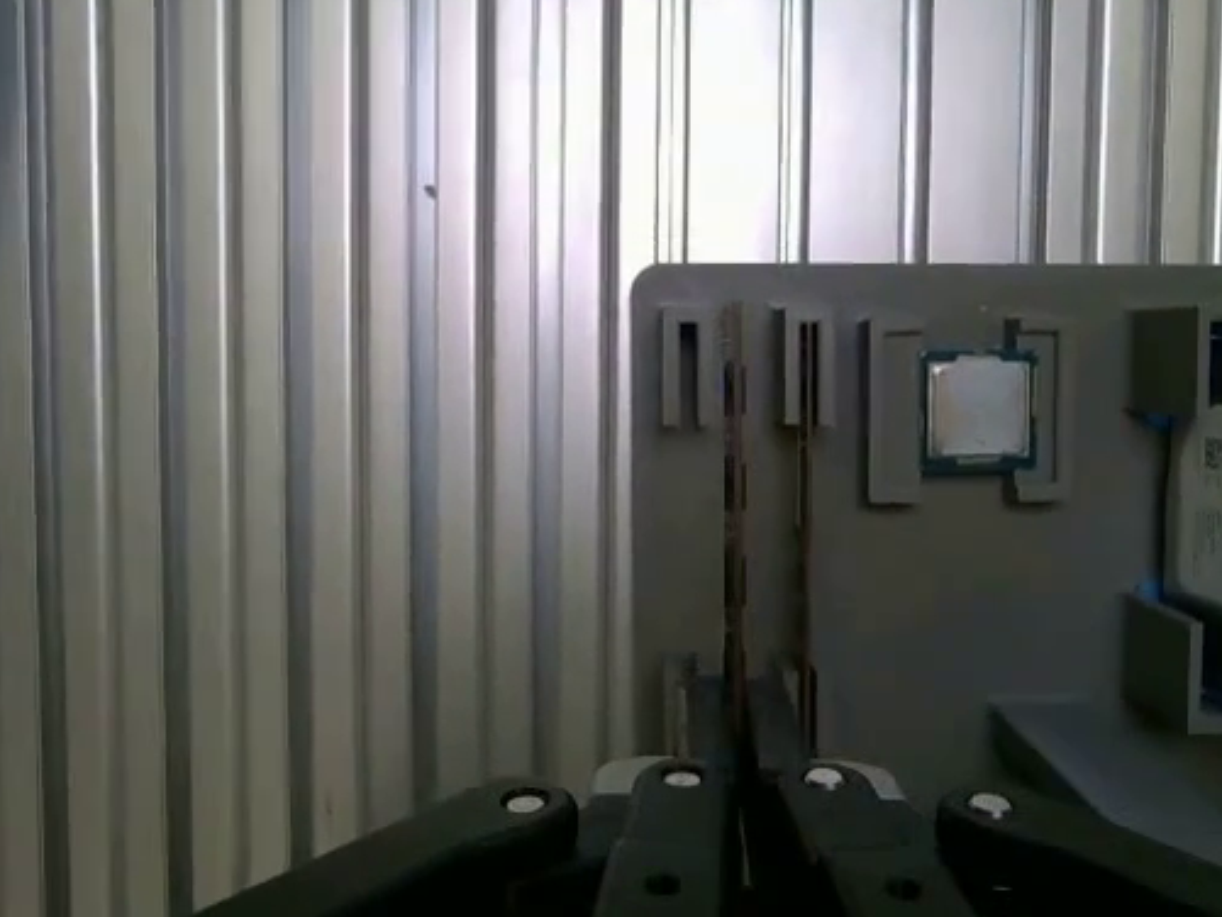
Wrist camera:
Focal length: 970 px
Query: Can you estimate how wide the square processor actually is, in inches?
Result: 1.4
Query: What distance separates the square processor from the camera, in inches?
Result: 11.6
